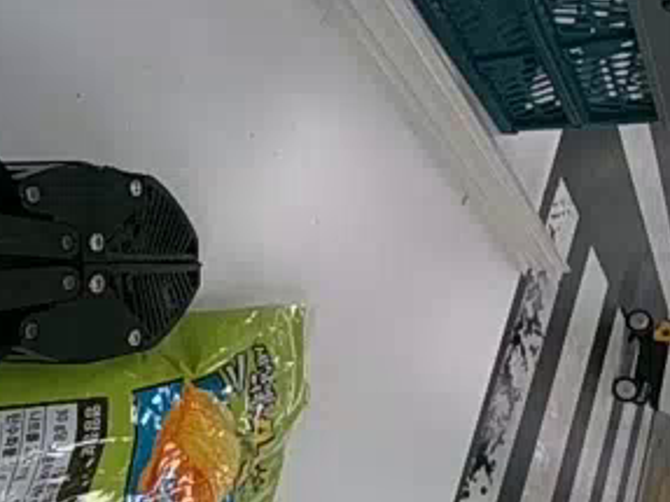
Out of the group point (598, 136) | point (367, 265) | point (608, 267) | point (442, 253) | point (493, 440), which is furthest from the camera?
point (608, 267)

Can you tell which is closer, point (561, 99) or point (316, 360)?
point (316, 360)

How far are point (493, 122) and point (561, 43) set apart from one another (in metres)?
0.093

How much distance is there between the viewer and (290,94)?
0.266 meters

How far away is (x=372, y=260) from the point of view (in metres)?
0.327

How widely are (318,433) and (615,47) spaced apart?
29.9 centimetres

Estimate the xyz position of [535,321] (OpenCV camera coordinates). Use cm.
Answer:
(101.6, 35.5, 251.2)

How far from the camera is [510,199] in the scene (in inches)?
15.59

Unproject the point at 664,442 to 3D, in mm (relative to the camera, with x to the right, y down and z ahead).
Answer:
(3817, 2222, 5637)

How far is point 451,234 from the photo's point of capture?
0.395 m

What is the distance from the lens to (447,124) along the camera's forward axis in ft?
1.113

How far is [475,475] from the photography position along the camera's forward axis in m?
2.185

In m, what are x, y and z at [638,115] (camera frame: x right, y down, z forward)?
(0.214, -0.095, 0.347)

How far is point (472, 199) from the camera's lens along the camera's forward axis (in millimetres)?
410

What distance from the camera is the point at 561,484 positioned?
309.7cm

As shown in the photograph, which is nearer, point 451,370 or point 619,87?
point 619,87

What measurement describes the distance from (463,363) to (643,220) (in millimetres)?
4336

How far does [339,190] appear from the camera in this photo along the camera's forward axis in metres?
0.299

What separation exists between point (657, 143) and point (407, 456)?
4.704 m

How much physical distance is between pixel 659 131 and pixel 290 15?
481.6cm

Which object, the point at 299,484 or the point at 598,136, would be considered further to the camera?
the point at 598,136

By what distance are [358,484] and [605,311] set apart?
3662 mm

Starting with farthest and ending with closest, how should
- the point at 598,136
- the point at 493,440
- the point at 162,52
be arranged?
1. the point at 598,136
2. the point at 493,440
3. the point at 162,52
